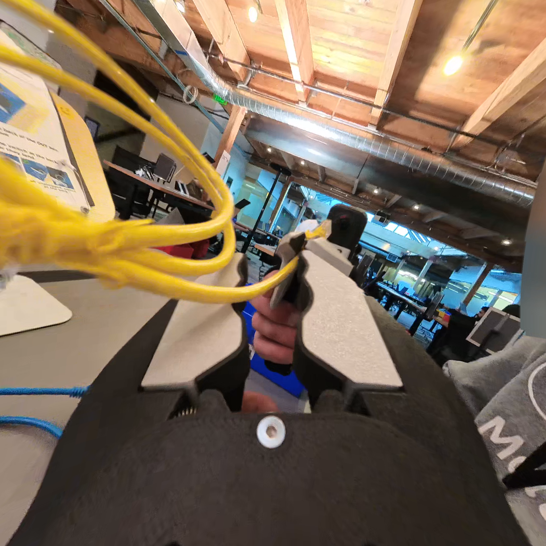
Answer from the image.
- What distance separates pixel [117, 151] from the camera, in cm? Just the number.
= 266.7
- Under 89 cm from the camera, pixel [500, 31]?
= No
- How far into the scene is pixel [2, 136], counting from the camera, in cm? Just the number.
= 29.4
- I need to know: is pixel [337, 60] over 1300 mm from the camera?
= Yes
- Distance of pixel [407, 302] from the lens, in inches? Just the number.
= 195.4
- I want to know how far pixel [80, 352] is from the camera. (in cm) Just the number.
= 32.6
